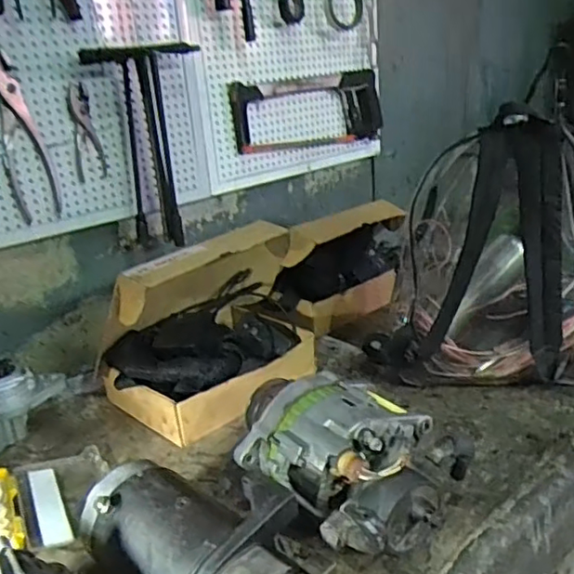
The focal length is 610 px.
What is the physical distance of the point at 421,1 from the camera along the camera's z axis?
1439 mm

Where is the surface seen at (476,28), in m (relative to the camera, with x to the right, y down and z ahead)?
(0.506, -0.690, 1.636)

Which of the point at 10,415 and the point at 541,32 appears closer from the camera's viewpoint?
the point at 10,415

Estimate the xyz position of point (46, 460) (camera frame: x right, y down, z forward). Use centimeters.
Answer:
(-31.8, 23.0, 81.3)

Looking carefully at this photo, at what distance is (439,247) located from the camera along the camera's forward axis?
900mm

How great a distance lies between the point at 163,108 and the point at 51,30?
200 mm

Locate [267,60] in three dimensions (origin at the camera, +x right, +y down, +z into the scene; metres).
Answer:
(-0.036, -0.429, 1.164)

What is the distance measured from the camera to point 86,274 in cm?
105.4

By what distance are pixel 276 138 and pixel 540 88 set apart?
928mm

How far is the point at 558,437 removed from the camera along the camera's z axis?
0.801 meters

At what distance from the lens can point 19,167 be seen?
90.7cm

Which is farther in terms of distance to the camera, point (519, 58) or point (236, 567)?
point (519, 58)

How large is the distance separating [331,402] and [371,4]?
38.67 inches

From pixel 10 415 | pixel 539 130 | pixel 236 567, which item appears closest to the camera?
pixel 236 567

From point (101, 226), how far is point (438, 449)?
0.685 meters

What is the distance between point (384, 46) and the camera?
1.398 metres

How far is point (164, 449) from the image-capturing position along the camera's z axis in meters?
0.833

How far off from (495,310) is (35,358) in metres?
0.769

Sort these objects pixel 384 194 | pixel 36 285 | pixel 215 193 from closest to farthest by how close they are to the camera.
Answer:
pixel 36 285, pixel 215 193, pixel 384 194

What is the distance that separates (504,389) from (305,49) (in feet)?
2.488

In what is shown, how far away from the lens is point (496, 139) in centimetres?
74.9

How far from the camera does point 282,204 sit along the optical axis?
1358 mm

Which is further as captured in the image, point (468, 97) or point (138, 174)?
point (468, 97)
